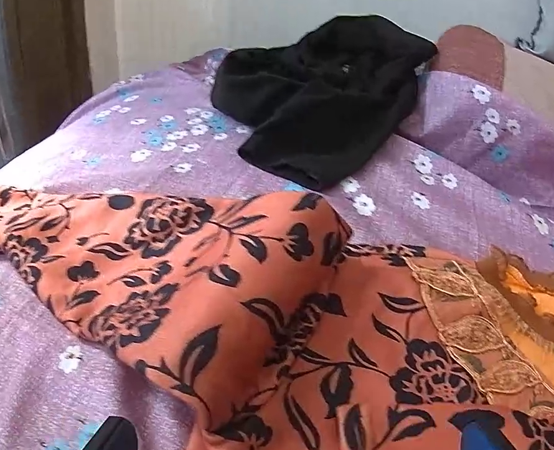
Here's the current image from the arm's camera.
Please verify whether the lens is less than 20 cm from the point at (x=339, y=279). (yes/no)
no
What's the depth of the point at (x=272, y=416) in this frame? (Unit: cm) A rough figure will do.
18 cm from the camera.
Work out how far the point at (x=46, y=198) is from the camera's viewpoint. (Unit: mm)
Approximately 362 mm.
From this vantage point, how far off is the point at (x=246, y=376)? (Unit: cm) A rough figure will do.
Roughly 18 cm from the viewpoint.
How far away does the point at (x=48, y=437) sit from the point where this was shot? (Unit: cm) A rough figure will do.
I'd say 17 cm.
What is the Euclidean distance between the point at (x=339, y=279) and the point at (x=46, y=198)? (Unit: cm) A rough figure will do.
Best guess: 32 cm.
